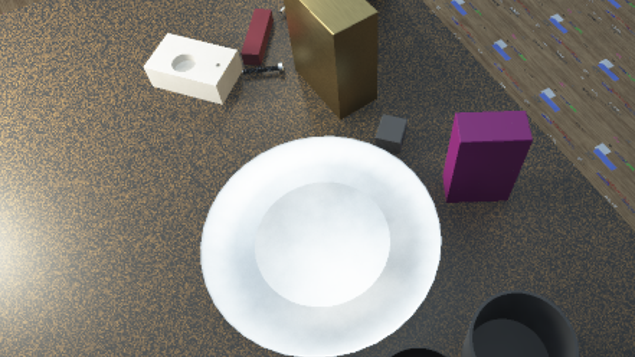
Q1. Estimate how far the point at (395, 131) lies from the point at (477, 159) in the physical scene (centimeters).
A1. 13.8 cm.

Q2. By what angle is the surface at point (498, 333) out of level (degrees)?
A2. 0°.

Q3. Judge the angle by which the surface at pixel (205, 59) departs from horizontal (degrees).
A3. 0°.

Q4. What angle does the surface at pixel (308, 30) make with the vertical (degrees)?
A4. 0°.

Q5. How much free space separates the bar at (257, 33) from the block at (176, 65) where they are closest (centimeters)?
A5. 0.9 cm.

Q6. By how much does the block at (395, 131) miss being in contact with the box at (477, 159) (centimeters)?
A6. 6.1 cm.

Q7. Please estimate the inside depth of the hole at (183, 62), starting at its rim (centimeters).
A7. 1.3 cm.

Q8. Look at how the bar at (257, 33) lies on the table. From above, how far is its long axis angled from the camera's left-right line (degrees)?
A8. 81°.

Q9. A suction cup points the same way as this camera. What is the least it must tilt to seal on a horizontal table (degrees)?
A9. 31°.

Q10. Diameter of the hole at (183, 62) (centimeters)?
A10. 3.3 cm.

